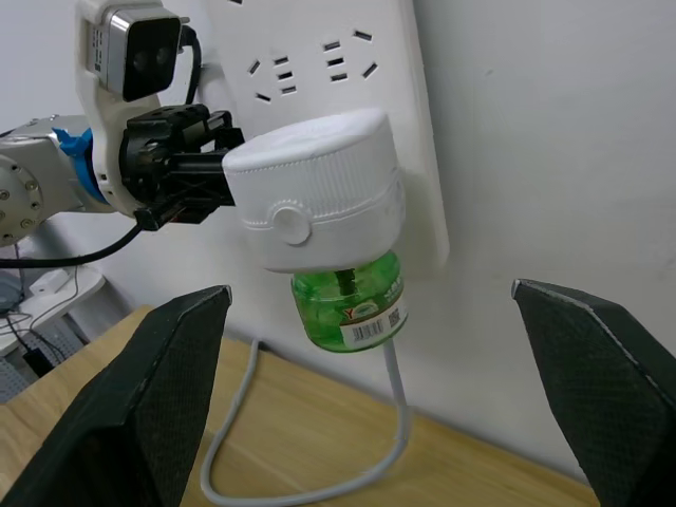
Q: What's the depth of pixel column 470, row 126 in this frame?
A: 20.4 centimetres.
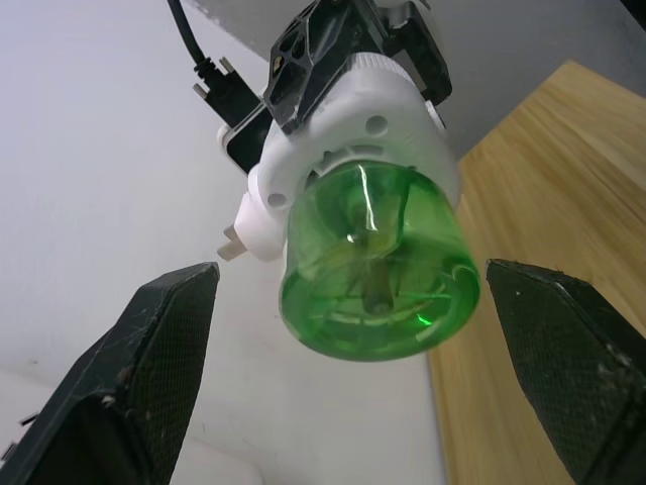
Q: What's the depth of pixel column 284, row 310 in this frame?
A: 10.1 centimetres.
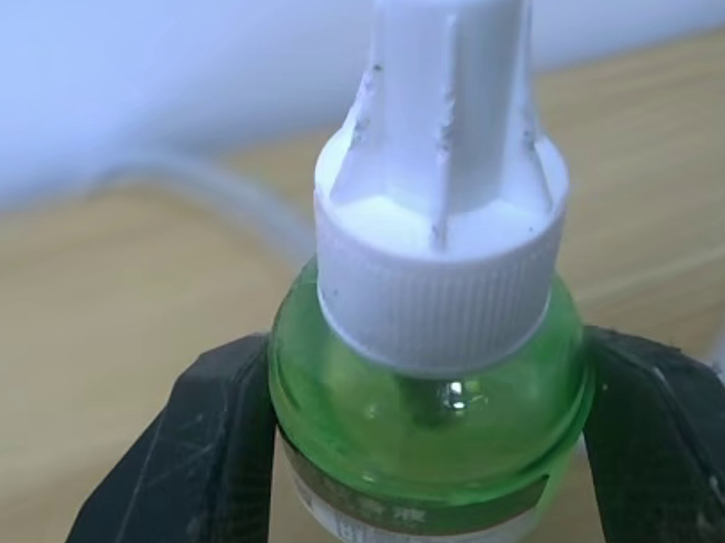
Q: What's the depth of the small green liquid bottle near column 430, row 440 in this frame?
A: 7.4 centimetres.
